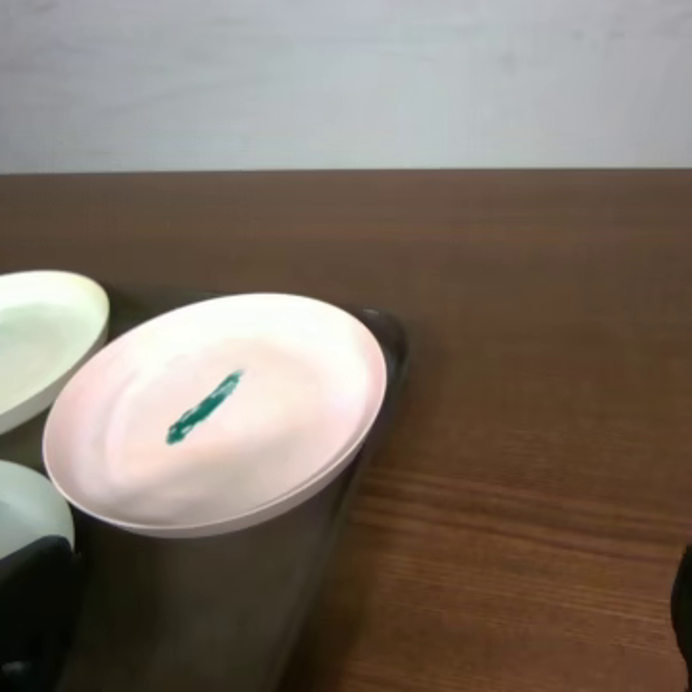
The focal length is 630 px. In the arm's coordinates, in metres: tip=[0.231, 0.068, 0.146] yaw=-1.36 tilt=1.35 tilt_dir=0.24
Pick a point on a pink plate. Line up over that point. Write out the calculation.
Pink plate: pixel (222, 408)
Where the gripper would land: below the picture
Error right in the picture ≈ -0.107 m
Error up in the picture ≈ 0.210 m
Picture right, in the arm's axes = (cos(yaw), sin(yaw)) = (cos(-1.36), sin(-1.36)) = (0.209, -0.978)
Picture up, in the arm's axes = (-sin(yaw), cos(yaw)) = (0.978, 0.209)
Move = error right * picture right + error up * picture up = -0.107 * (0.209, -0.978) + 0.210 * (0.978, 0.209) = (0.183, 0.149) m
Target = tip + move = (0.231, 0.068) + (0.183, 0.149) = (0.414, 0.217) m
Distance to move = sqrt(0.183^2 + 0.149^2) = 0.236 m
Lined up before the move (within 0.02 m)? 0.236 >= 0.02, so no
